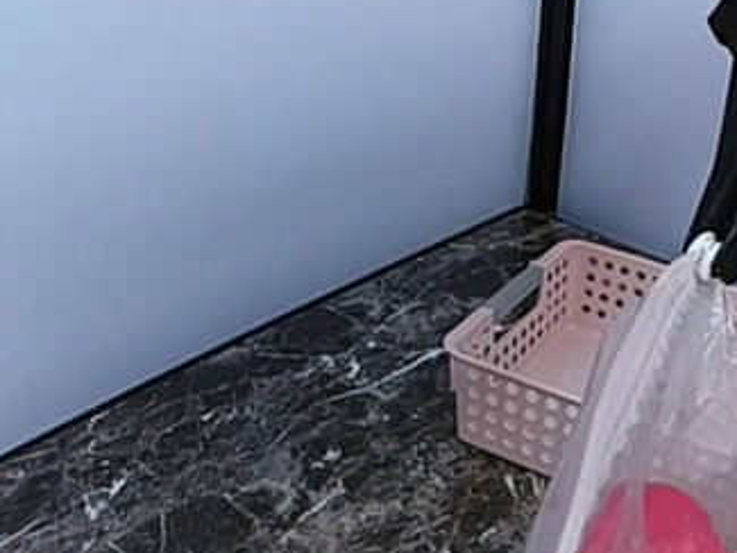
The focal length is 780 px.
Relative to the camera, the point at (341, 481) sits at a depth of 52.4 cm.
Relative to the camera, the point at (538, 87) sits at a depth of 90.6 cm.
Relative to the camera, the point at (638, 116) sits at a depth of 85.1 cm.
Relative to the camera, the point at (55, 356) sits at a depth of 59.2 cm.
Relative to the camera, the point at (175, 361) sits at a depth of 67.5 cm.
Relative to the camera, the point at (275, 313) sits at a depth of 74.1 cm.
